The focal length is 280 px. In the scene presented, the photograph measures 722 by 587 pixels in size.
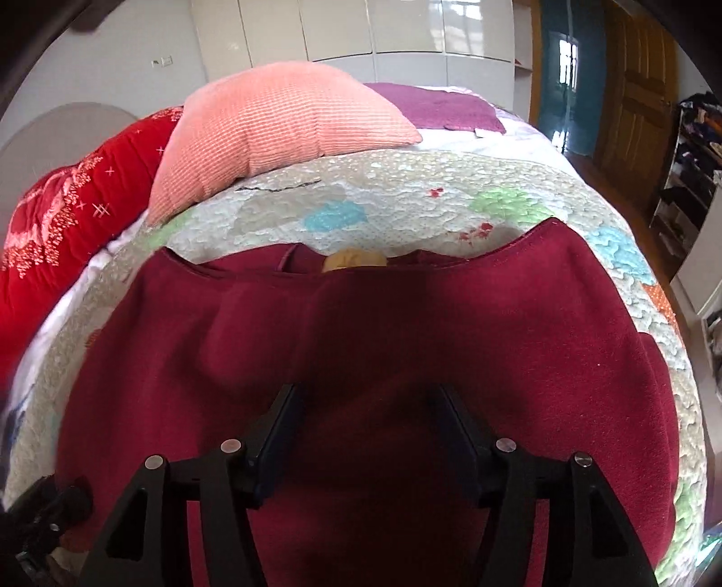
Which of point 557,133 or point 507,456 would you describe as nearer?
point 507,456

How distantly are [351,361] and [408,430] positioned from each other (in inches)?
1.64

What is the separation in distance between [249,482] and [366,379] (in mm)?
72

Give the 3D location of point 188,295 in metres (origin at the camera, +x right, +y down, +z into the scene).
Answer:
(-0.127, -0.019, 0.175)

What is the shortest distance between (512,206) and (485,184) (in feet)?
0.174

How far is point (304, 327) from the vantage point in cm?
14.7

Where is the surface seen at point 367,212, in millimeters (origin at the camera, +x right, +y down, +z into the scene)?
(4, -103, 252)

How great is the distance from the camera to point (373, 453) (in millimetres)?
106

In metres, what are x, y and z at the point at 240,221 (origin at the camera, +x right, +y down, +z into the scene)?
(-0.136, -0.110, 0.276)

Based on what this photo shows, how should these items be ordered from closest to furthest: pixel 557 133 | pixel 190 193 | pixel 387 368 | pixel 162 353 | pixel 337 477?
pixel 337 477
pixel 387 368
pixel 162 353
pixel 190 193
pixel 557 133

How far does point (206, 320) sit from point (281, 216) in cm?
15.2

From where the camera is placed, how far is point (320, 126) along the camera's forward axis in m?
0.308

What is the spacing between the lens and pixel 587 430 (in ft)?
0.287

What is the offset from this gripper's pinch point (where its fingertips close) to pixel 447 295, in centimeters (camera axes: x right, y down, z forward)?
(4.5, -5.0, 1.6)

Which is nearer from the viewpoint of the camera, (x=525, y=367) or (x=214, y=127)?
(x=525, y=367)

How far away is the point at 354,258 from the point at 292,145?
24.6 centimetres

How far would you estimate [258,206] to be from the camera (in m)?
0.288

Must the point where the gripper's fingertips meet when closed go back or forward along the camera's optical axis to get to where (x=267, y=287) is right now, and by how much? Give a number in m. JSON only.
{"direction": "forward", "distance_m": 0.041}

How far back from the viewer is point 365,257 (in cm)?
20.0

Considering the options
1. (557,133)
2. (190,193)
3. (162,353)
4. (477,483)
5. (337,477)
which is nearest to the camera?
(477,483)

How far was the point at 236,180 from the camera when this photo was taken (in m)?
0.355

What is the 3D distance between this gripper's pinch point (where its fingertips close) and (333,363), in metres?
0.022

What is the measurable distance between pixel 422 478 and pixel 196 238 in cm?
32.8

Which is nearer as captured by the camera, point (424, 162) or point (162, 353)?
point (162, 353)

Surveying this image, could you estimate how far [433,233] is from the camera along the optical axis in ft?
0.720

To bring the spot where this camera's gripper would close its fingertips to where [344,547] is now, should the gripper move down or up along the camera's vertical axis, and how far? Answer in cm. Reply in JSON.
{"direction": "down", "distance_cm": 5.2}

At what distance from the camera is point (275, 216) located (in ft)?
0.885
